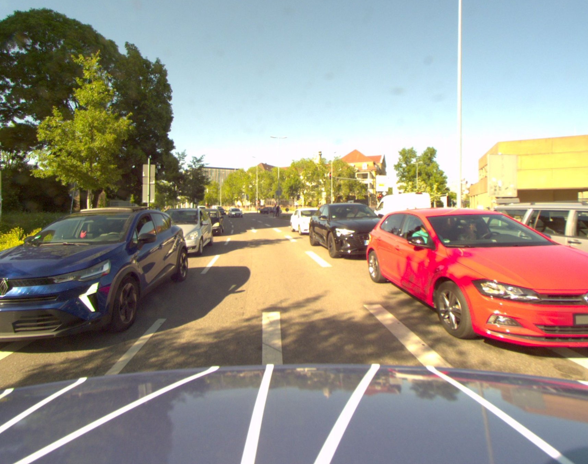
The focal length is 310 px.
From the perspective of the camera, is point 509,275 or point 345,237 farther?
point 345,237

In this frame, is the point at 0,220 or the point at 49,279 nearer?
the point at 49,279

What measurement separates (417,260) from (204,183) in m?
29.9

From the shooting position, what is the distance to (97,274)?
353 cm

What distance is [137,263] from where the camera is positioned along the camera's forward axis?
14.4ft

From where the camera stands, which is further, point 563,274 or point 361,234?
point 361,234

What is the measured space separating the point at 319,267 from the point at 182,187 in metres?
14.0

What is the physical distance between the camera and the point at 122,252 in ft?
13.7

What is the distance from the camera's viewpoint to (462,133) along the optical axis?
14.2 m

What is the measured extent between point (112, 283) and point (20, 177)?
36603 millimetres

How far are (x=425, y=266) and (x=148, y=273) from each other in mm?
4007

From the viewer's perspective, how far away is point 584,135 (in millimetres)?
29196

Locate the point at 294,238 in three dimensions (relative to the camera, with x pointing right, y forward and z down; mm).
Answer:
(-74, 16200, 296)

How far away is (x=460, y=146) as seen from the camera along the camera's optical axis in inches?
564

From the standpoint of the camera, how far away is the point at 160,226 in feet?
19.3

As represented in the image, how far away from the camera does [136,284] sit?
14.1 ft

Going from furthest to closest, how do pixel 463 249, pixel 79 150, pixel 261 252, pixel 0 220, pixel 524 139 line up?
pixel 524 139 → pixel 0 220 → pixel 261 252 → pixel 79 150 → pixel 463 249

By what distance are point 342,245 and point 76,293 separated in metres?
6.50

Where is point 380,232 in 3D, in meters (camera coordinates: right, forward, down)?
(1.65, 6.26, -0.01)

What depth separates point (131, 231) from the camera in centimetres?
463

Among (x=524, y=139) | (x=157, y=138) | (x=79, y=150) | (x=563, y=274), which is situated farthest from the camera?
(x=524, y=139)

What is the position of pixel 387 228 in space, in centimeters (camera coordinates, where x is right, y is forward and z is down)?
(169, 595, -7)

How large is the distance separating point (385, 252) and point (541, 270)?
2215 mm
